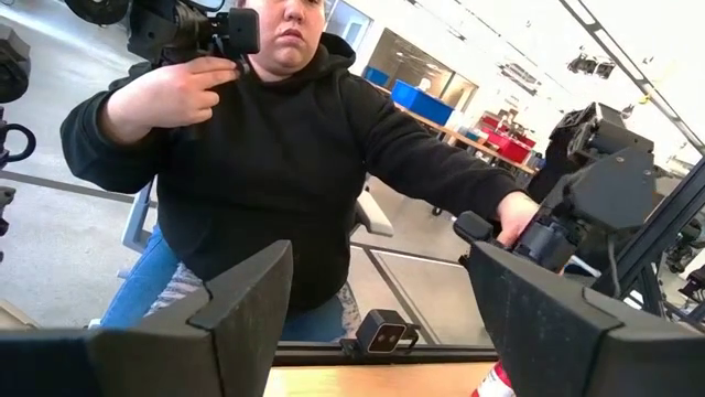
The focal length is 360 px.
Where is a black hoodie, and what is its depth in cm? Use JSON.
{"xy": [260, 182], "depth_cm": 55.6}
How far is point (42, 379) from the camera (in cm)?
3.6
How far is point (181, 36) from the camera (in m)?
0.359
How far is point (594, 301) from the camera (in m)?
0.068
